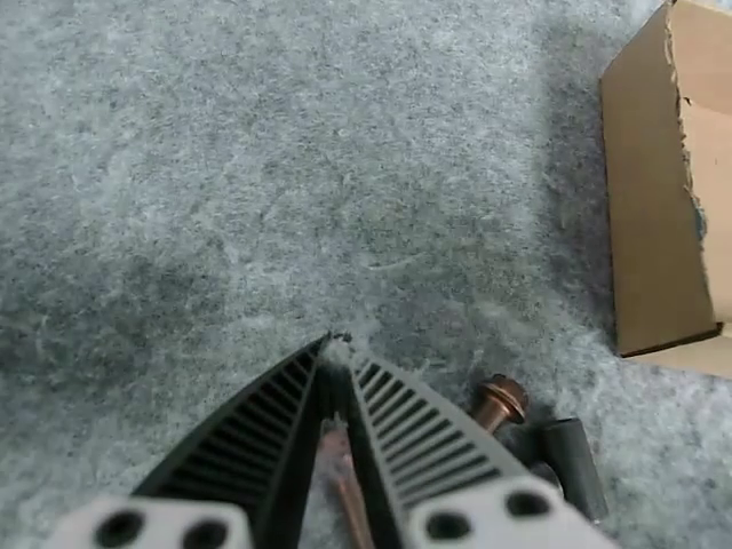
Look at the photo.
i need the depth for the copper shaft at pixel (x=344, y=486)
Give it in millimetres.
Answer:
172 mm
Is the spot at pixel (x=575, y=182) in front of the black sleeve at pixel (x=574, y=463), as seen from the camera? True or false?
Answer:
False
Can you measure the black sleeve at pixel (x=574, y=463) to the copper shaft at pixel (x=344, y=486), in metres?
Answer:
0.079 m
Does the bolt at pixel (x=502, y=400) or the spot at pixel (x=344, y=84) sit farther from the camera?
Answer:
The spot at pixel (x=344, y=84)
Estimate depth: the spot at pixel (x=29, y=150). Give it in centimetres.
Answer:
18.9 cm
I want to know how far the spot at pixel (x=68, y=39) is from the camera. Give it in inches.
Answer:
8.2 in
